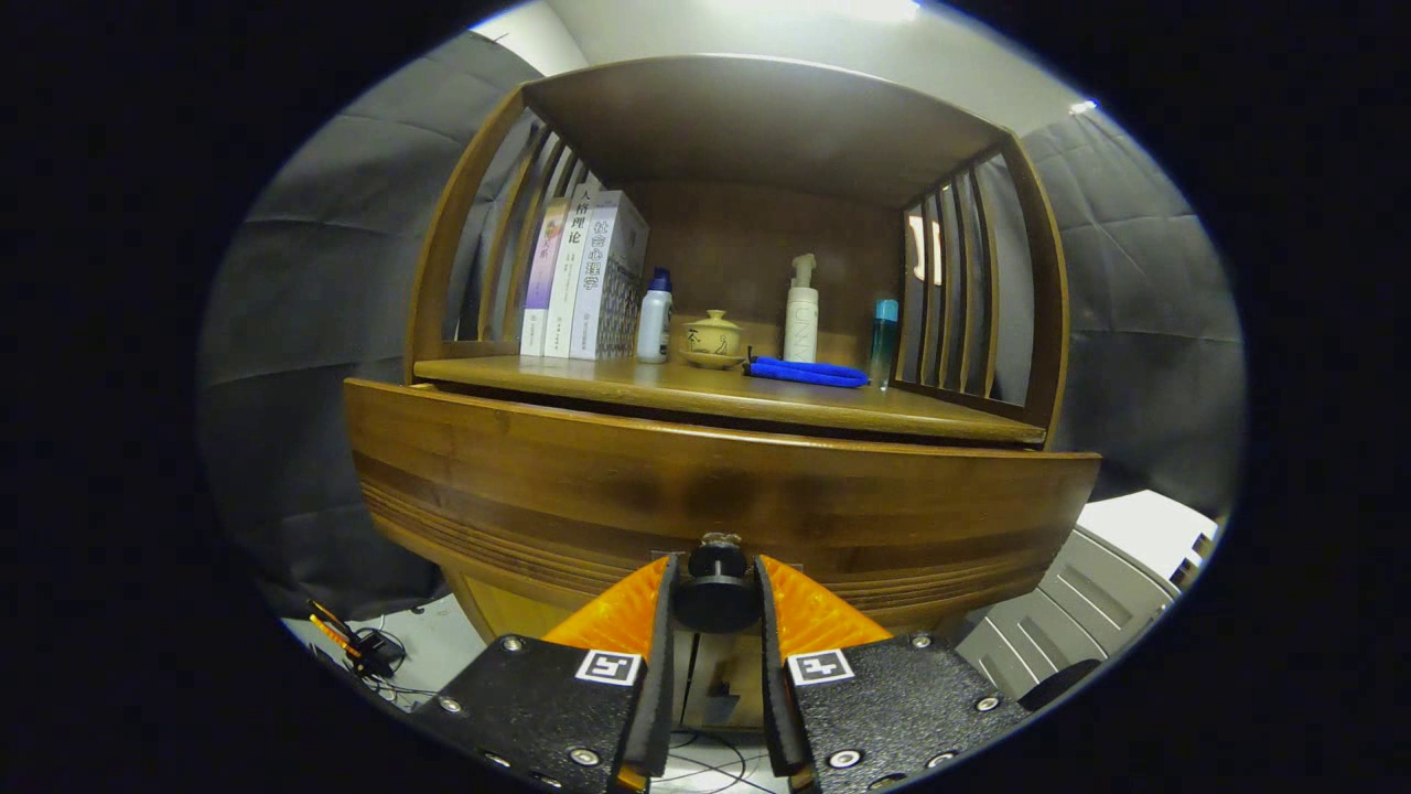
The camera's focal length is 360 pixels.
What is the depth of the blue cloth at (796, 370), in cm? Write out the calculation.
Actual size ≈ 14.4 cm
Edge pixels: (745, 364), (867, 379)
Apparent size = √((867 − 745)² + (379 − 364)²) = 123 px
Distance = focal length × actual size / apparent size = 360 × 14.4 / 123 = 42.1 cm
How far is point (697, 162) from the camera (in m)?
0.430
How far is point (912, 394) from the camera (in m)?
0.436
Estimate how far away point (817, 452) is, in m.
0.148
